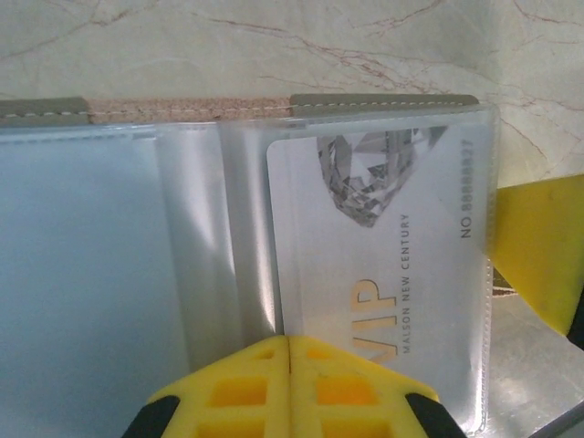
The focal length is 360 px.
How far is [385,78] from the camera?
95 mm

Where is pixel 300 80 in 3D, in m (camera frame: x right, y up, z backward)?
(0.003, 0.034, -0.087)

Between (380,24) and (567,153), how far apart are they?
0.082 metres

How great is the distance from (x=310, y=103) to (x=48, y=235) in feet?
0.209

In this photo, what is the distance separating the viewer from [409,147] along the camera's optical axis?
0.086 metres

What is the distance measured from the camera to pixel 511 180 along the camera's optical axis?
0.114m

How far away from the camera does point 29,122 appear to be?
7.1 centimetres

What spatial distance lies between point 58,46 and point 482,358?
132mm

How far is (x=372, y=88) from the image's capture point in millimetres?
94

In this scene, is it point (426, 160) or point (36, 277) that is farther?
point (426, 160)

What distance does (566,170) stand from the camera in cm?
12.1

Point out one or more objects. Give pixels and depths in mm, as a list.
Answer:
- greyish-white credit card [383,274]: 90 mm

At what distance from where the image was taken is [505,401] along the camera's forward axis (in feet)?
0.425

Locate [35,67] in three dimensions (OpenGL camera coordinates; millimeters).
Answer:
(-50, 30, -70)

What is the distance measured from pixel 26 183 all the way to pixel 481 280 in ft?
0.352

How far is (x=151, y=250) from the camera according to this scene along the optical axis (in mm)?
73
